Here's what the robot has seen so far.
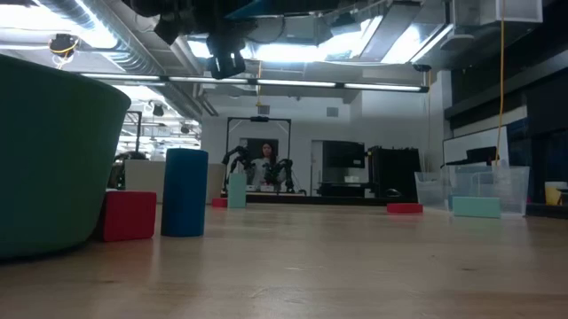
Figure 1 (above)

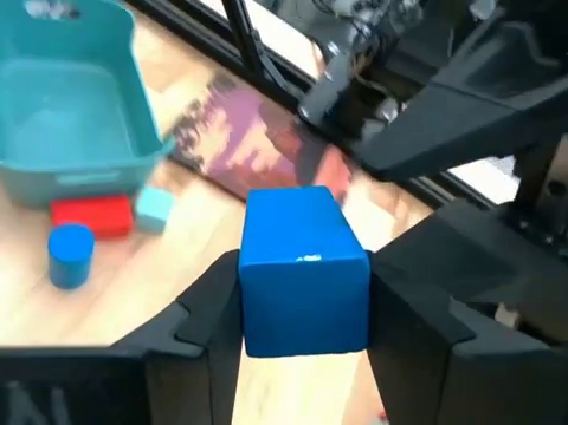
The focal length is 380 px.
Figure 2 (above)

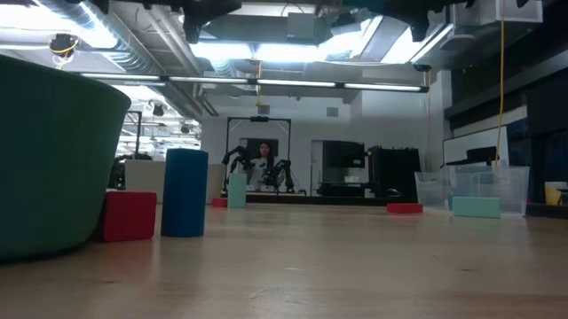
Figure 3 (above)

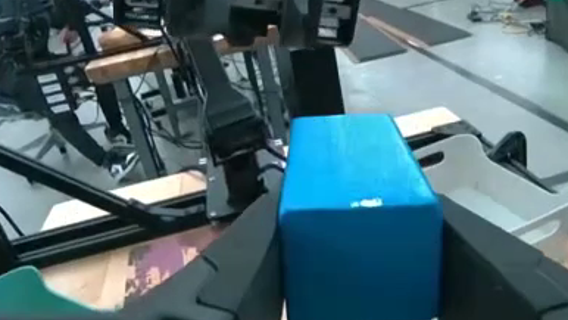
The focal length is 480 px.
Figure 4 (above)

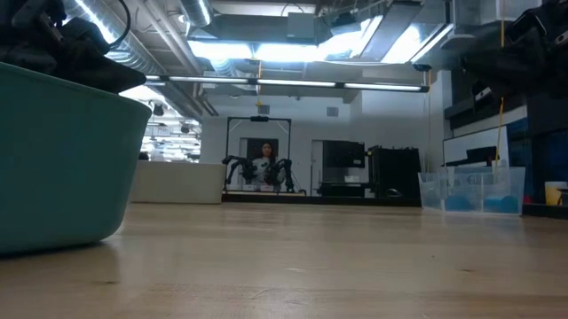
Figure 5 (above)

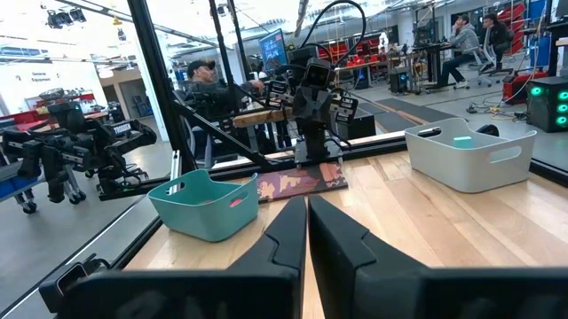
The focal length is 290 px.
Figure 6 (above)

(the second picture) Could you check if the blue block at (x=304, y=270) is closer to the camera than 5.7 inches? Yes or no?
yes

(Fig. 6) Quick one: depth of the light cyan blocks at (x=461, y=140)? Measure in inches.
21.2 inches

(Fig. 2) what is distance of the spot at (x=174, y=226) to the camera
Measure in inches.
14.2 inches

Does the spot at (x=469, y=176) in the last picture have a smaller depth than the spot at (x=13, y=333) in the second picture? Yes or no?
no

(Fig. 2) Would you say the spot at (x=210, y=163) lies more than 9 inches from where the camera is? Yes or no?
yes

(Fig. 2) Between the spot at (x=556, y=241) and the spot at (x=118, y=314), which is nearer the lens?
the spot at (x=556, y=241)

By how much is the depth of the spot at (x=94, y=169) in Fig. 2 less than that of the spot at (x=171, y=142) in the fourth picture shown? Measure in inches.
97.9 inches

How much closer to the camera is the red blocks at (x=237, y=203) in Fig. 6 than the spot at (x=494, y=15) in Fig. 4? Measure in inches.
146.9 inches

